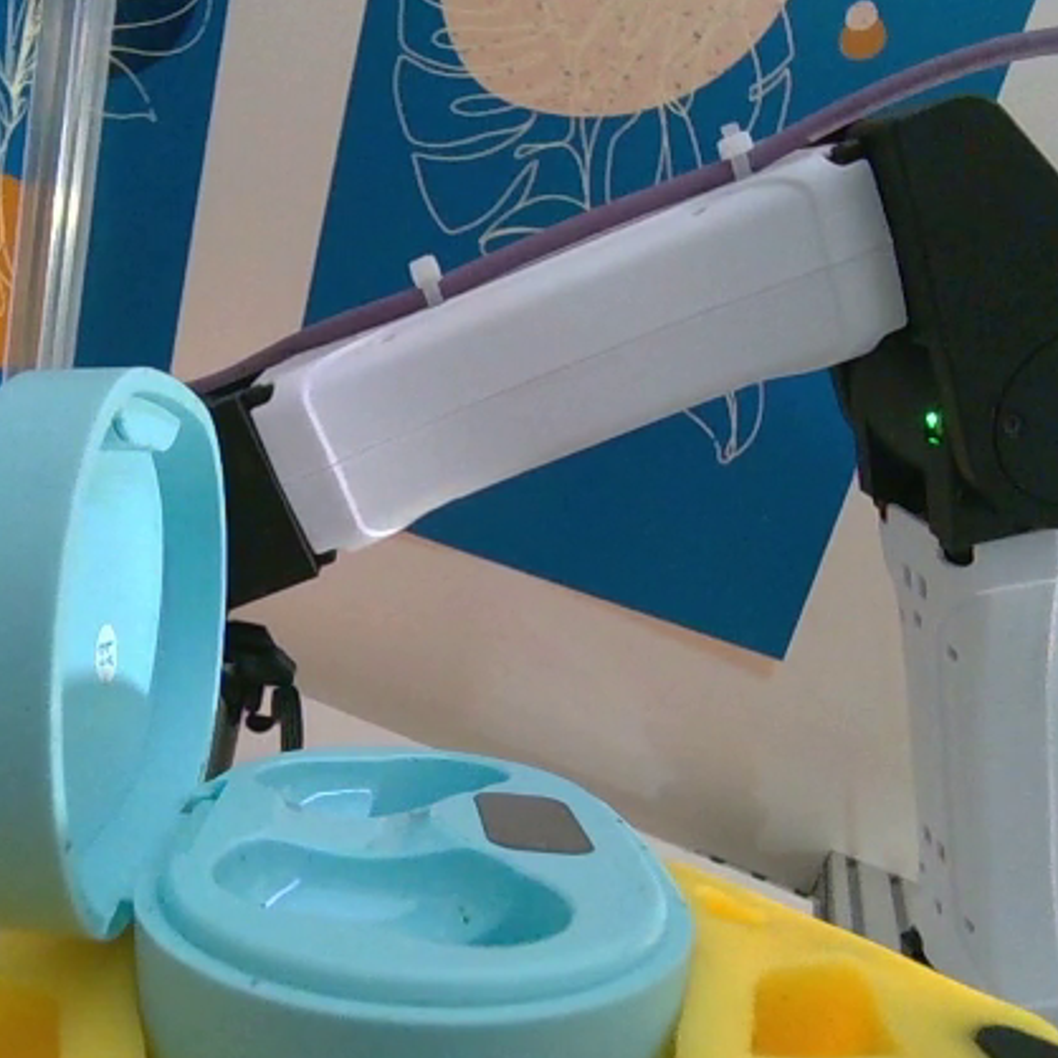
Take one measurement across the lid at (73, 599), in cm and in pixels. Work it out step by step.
True size: about 4.2 cm
Edges: (41, 927), (97, 371)
Size in pixels = sqrt((97 - 41)^2 + (927 - 371)^2) = 559 px
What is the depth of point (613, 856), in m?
0.081
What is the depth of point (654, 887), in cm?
7.6
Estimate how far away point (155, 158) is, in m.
0.794
